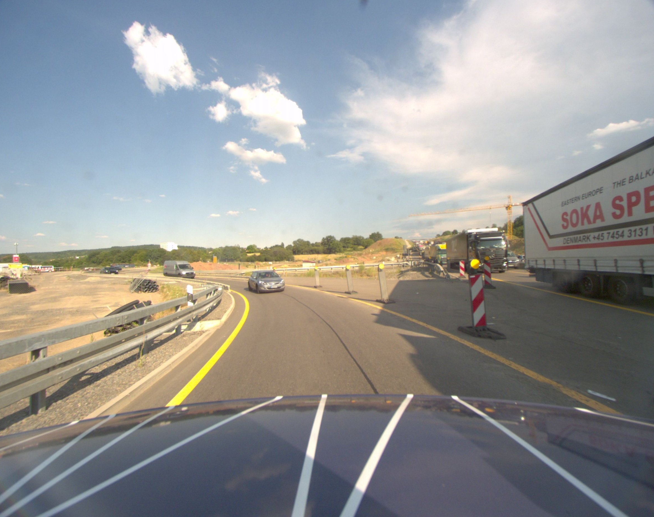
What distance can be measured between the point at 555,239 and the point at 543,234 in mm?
905

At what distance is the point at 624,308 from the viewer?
6.88m

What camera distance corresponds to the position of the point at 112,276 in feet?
136

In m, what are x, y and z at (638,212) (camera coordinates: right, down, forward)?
(7.45, -1.09, 6.21)

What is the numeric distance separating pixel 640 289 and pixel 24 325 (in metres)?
24.8

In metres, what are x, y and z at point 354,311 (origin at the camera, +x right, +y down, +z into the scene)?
(0.99, 1.90, 9.10)

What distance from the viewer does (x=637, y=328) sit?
5.41 m

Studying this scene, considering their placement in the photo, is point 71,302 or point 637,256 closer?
point 637,256

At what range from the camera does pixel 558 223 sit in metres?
9.51

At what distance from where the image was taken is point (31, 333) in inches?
446

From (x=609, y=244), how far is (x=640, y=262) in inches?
43.1

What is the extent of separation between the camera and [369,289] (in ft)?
51.6

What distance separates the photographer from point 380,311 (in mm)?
8710

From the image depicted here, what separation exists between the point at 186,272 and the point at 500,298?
117 feet

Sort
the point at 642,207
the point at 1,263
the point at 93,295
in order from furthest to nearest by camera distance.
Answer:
1. the point at 1,263
2. the point at 93,295
3. the point at 642,207

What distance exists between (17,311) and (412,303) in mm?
24388

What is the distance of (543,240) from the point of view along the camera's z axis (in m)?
10.6

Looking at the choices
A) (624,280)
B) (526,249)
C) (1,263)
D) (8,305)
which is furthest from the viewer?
(1,263)

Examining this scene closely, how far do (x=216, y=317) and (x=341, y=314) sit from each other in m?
4.54

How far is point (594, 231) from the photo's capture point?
7.72 meters

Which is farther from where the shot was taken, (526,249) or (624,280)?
(526,249)

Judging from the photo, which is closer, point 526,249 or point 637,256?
point 637,256

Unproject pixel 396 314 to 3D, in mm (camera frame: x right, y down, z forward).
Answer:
(2232, 1813, 8090)
